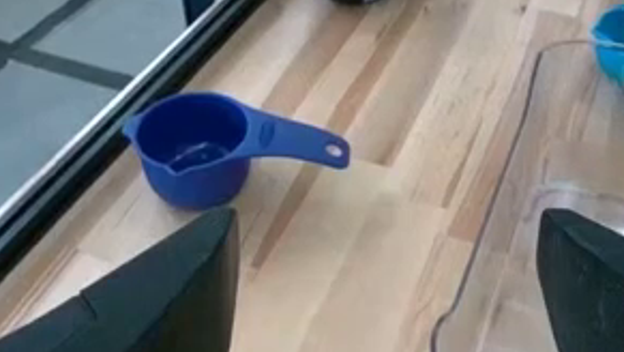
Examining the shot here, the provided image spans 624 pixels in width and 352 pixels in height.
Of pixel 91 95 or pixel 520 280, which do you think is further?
pixel 91 95

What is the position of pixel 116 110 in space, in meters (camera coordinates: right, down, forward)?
(-0.143, -0.049, 0.515)

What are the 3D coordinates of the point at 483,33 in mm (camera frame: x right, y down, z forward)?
(150, -125, 596)

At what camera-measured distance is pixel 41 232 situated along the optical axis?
0.45 m

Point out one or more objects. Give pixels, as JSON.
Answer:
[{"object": "purple cup", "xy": [206, 144]}]

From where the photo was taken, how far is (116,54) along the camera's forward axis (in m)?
2.18

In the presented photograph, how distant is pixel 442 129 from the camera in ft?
1.66

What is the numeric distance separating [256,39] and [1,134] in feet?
5.08

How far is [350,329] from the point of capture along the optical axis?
0.39 metres

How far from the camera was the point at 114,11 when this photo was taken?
2.39 metres

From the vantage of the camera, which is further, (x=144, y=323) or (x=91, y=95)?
(x=91, y=95)

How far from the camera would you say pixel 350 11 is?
632 millimetres

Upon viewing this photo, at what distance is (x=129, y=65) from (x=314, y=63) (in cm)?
167.5

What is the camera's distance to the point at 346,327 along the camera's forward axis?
0.39 meters

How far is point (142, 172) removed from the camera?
1.601ft

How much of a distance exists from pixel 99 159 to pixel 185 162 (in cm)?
6.1

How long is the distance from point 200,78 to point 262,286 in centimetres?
21.7

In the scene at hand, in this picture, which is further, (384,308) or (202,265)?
(384,308)
